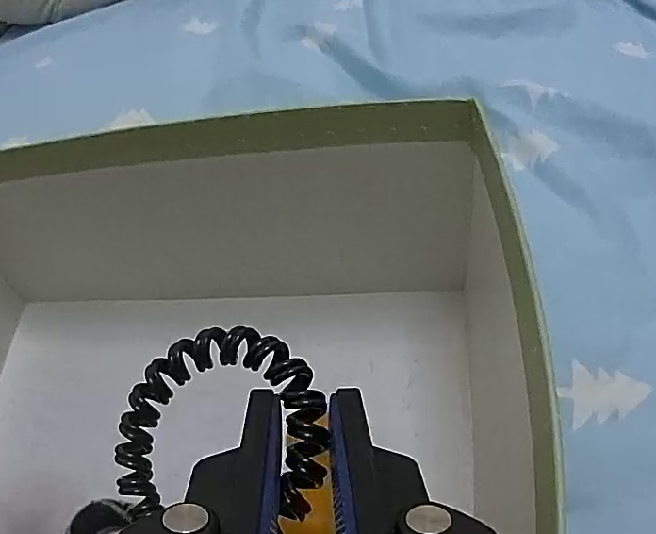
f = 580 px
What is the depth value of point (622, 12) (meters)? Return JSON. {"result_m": 0.378}
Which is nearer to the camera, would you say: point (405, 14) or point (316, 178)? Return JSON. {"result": "point (316, 178)"}
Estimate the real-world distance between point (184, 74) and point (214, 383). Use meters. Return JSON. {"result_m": 0.260}
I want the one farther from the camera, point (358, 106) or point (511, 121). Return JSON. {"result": "point (511, 121)"}
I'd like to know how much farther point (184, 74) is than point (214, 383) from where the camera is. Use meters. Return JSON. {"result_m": 0.164}
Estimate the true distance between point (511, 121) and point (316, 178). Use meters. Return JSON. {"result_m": 0.156}
